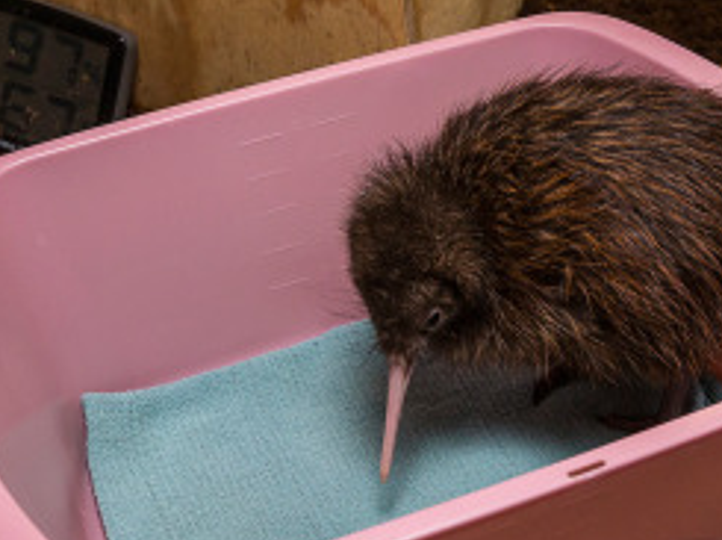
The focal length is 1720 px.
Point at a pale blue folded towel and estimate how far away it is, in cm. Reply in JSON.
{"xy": [313, 452], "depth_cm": 70.6}
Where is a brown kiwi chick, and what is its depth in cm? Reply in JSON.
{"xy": [567, 237], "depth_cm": 60.5}
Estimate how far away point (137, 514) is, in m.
0.683
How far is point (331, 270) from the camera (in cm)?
73.1
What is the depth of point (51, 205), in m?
0.662
